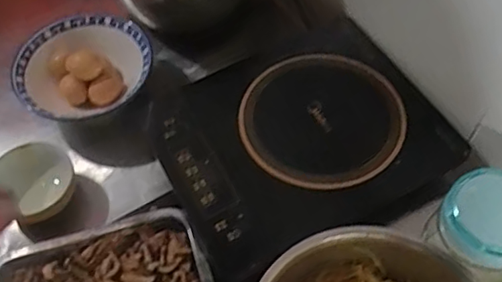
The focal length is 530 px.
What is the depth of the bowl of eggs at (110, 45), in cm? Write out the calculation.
Opposite edges: (11, 65), (153, 64)
Physical span ≈ 20.1 cm
Span in pixels = sqrt((153 - 11)^2 + (65 - 64)^2) = 142 px
Depth = focal length * physical span / span in pixels = 530 * 20.1 / 142 = 75.0 cm
